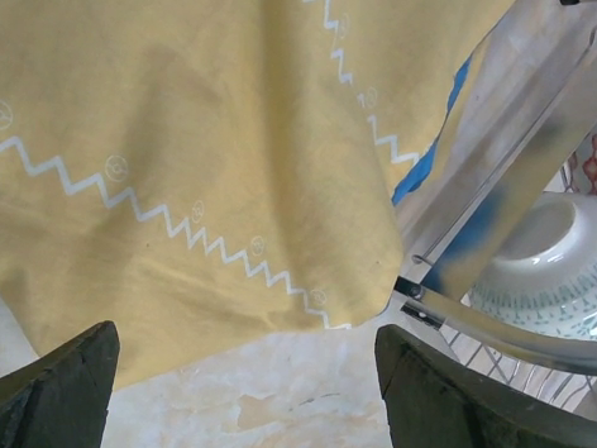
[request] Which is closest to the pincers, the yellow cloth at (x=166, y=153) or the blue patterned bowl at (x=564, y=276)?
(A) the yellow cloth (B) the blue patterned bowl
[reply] A
